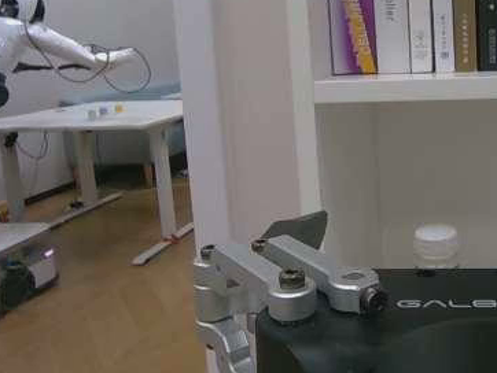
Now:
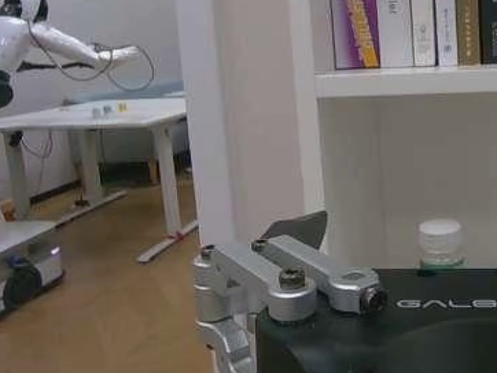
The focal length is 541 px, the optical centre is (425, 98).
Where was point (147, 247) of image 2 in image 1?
[142, 250]
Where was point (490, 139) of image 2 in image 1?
[487, 144]
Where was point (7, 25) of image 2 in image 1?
[4, 26]
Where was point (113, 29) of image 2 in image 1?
[109, 30]
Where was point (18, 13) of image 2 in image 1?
[15, 13]
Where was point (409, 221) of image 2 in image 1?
[406, 224]
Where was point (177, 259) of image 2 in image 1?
[173, 262]
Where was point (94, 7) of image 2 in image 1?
[91, 8]
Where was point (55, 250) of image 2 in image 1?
[49, 252]
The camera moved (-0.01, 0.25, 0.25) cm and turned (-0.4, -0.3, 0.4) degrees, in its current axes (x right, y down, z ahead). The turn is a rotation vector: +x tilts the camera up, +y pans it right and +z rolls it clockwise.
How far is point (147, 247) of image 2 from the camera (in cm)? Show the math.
Match in image 1: (142, 250)
Lens distortion: small
Corrected for the turn = (142, 250) rotated by (0.4, 0.3, -0.4) degrees = (147, 247)
Parallax in x = 147 − 147 = 0 px, too small to triangulate
Depth by eye ≈ 285.4 cm
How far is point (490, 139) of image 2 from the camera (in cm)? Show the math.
Match in image 1: (487, 144)
Lens distortion: small
Corrected for the turn = (487, 144) rotated by (0.4, 0.3, -0.4) degrees = (490, 140)
Parallax in y = 140 − 139 = 1 px, too small to triangulate
Depth by eye ≈ 67.3 cm
